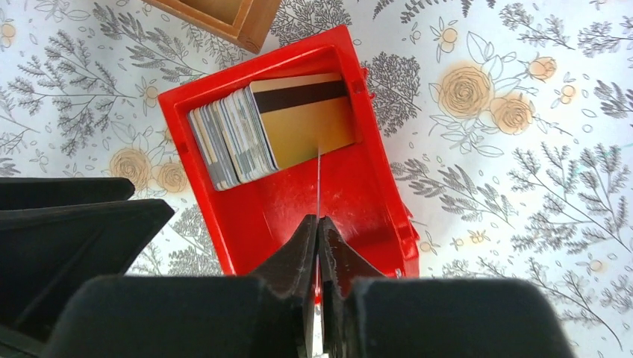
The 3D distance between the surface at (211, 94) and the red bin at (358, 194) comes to 5.4 inches.
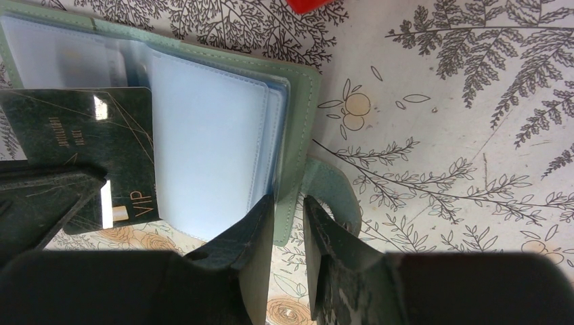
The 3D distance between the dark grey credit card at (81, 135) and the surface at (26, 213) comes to 1.8 inches.
